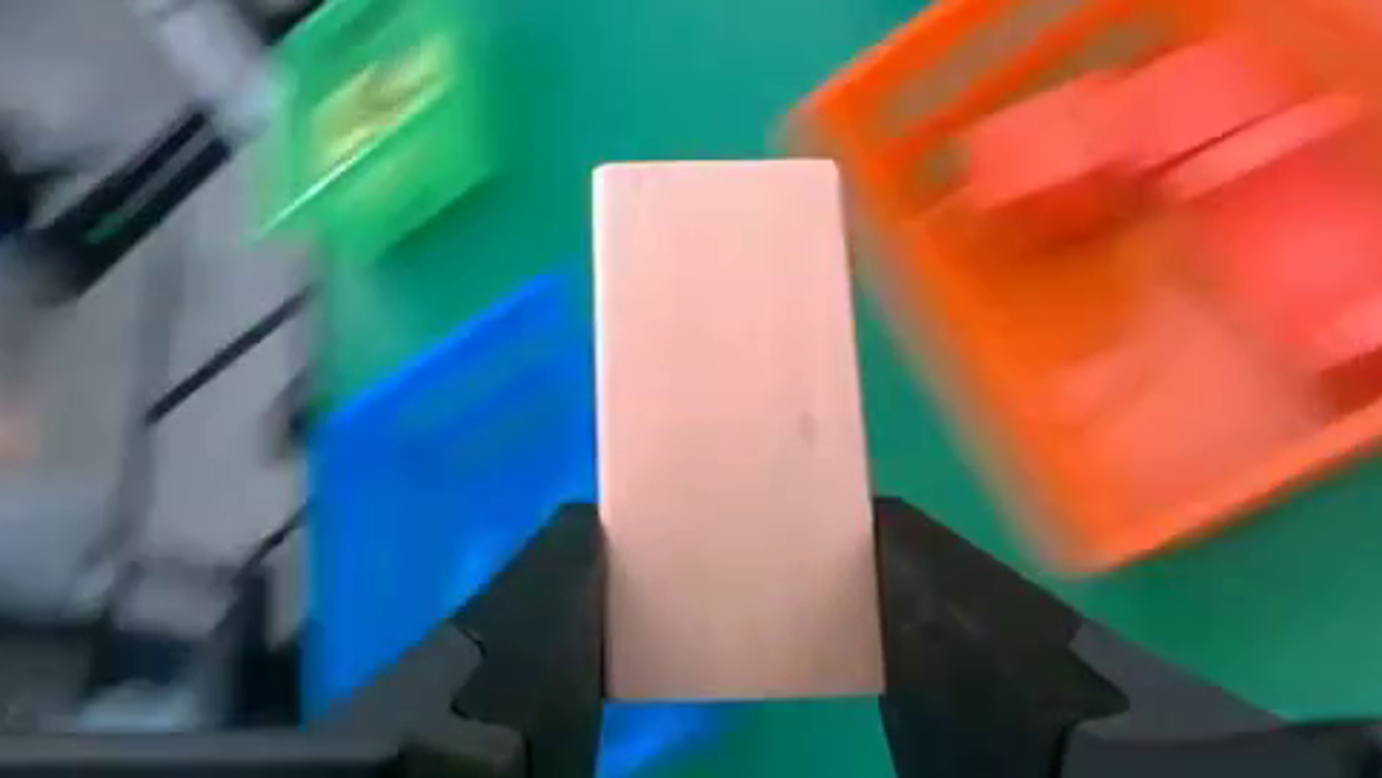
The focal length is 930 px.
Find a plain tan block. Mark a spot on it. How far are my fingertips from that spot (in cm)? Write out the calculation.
Where the fingertips would meet: pixel (717, 536), depth ≈ 10.9 cm
Plain tan block: pixel (736, 522), depth ≈ 9.8 cm
Ahead = object depth - fingertip depth = 9.8 - 10.9 = -1.1 cm
Right of the fingertips ≈ 0.1 cm
Down from the fingertips ≈ -0.3 cm
Total distance = √(ahead² + right² + down²) = √((-1.1)² + 0.1² + (-0.3)²) = 1.1 cm
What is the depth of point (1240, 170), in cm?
20.7
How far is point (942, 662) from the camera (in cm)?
7.7
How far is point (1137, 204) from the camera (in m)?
0.242
